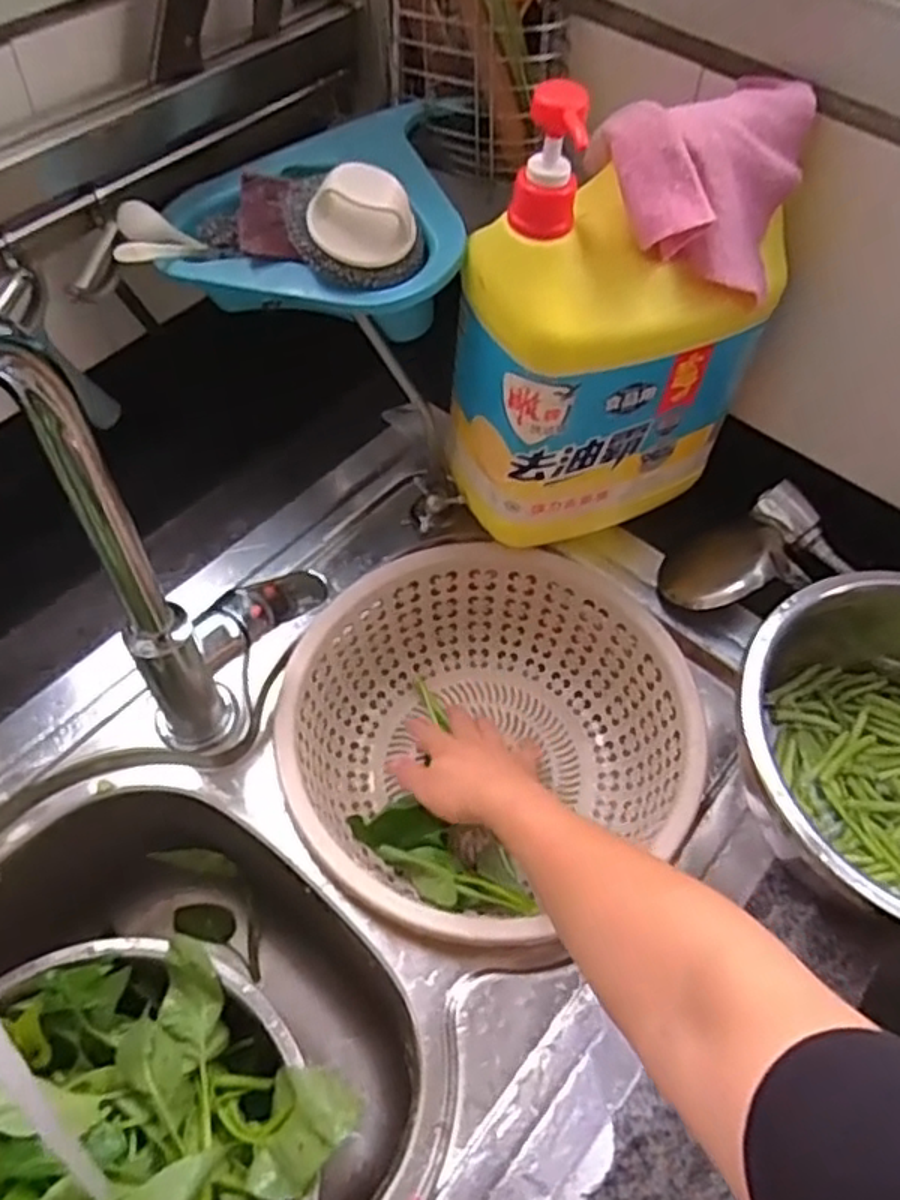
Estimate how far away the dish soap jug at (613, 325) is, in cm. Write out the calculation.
Edge pixels: (571, 81), (505, 544)
Physical span ≈ 32.1 cm
Apparent span = sqrt((571 - 505)^2 + (544 - 81)^2) = 468 px
Focal length ≈ 840 px
Depth = focal length * physical span / apparent span = 840 * 32.1 / 468 = 57.6 cm
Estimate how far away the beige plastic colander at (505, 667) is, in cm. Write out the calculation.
Edge pixels: (272, 747), (707, 747)
Physical span ≈ 33.2 cm
Apparent span = 707 - 272 = 435 px
Depth = focal length * physical span / apparent span = 840 * 33.2 / 435 = 64.1 cm
